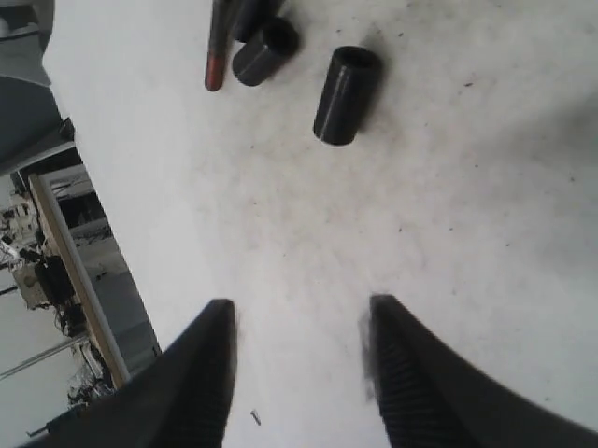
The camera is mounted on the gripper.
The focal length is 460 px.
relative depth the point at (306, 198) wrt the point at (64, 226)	-56.3 in.
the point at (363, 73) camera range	6.5 in.
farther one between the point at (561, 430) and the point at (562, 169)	The point at (562, 169).
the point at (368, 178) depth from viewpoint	7.7 in.
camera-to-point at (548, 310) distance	5.7 in.
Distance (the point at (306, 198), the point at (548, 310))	4.9 in.
